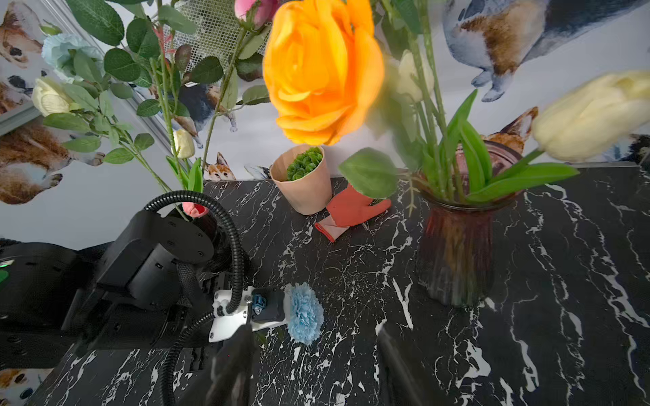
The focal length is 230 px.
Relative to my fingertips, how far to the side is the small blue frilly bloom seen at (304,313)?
Left: 1.5 cm.
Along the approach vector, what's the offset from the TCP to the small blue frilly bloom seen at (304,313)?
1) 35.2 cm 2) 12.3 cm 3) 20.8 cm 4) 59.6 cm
2
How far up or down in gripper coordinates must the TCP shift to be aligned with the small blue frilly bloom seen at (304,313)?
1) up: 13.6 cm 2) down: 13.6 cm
2
